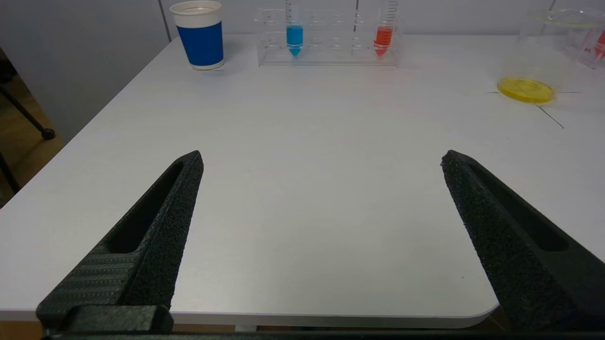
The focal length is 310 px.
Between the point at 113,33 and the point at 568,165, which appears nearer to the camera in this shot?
the point at 568,165

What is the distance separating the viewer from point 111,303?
0.203ft

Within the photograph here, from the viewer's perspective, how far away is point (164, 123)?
15.39 inches

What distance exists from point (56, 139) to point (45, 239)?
5.601ft

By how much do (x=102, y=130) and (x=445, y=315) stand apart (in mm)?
416

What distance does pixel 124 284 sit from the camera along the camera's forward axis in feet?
0.217

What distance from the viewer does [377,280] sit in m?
0.228

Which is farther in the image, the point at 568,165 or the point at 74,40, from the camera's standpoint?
the point at 74,40

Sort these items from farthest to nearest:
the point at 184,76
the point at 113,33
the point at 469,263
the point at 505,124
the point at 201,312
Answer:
the point at 113,33 → the point at 184,76 → the point at 505,124 → the point at 469,263 → the point at 201,312

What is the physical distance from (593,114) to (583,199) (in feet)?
0.656

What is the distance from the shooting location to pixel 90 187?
0.305 metres

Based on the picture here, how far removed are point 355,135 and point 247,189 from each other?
0.149 meters

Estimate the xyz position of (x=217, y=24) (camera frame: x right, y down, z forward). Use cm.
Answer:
(-13.0, -22.6, 47.8)

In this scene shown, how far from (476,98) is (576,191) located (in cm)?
18.8

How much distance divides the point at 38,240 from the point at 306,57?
1.473 ft

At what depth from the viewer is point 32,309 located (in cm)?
21.4

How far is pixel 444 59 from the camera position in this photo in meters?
0.549

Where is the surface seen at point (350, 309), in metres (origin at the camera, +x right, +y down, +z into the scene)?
(0.036, 0.098, 0.211)

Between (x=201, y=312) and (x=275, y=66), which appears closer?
(x=201, y=312)

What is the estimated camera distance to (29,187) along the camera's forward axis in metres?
0.307

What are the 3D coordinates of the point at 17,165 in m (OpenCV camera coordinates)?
(-1.354, -0.013, 1.451)

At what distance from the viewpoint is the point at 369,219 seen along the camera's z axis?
271 millimetres

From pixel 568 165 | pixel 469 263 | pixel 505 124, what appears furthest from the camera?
pixel 505 124
